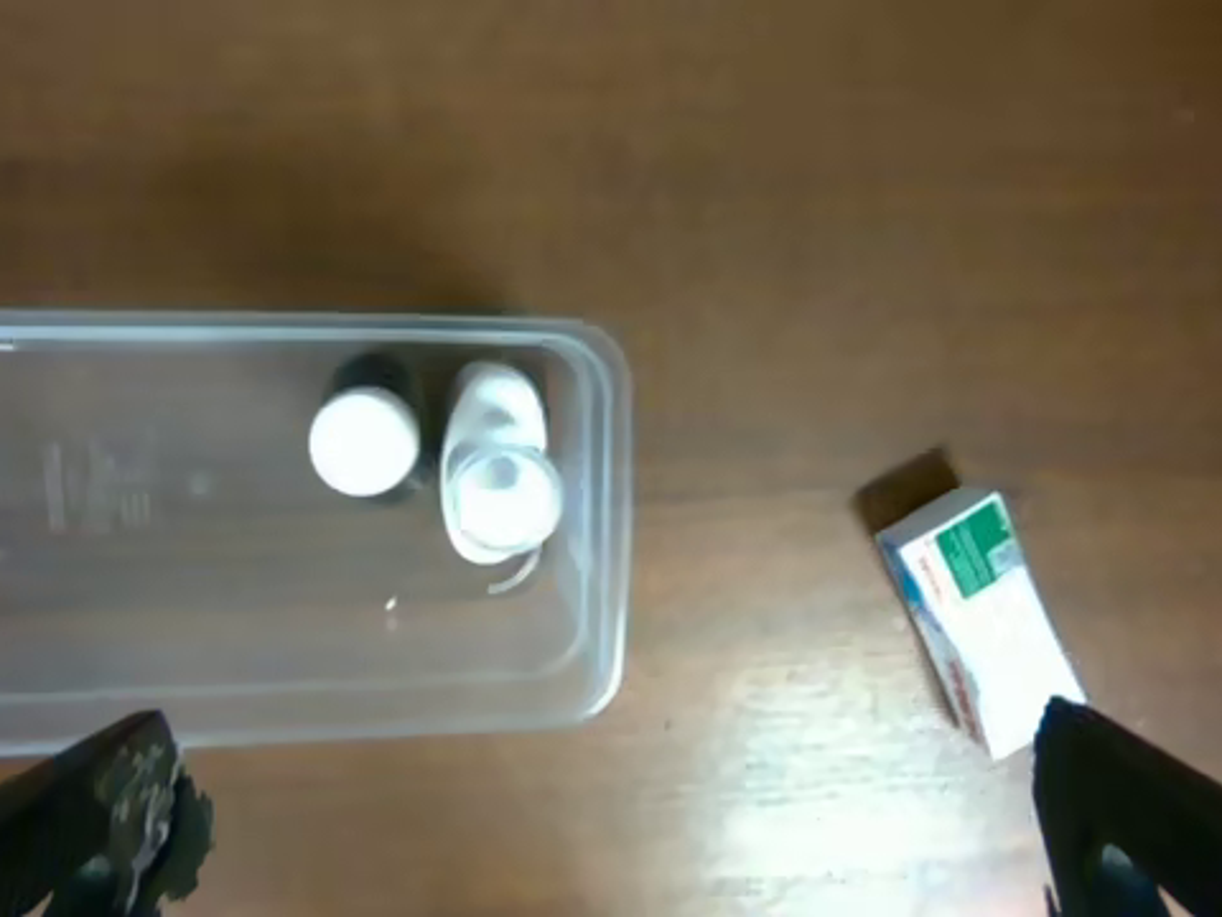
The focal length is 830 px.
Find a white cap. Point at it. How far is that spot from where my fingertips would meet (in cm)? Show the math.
Where the fingertips would meet: at (573, 759), depth ≈ 9.5 cm
White cap: at (365, 429), depth ≈ 23.5 cm
Forward = object depth - fingertip depth = 23.5 - 9.5 = 14.0 cm
Right of the fingertips ≈ -5.9 cm
Down from the fingertips ≈ -4.2 cm
Total distance = sqrt(forward^2 + right^2 + down^2) = sqrt(14.0^2 + (-5.9)^2 + (-4.2)^2) = 15.8 cm
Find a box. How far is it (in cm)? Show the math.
Pixel: (953, 556)
Edges: (927, 647), (1038, 596)
Size in the image = sqrt((1038 - 927)^2 + (647 - 596)^2) = 122 px
True size ≈ 5.4 cm
Depth = focal length * true size / size in the image = 830 * 5.4 / 122 = 36.7 cm
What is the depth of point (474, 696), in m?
0.374
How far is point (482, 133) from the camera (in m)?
0.337
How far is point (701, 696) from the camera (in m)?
0.389
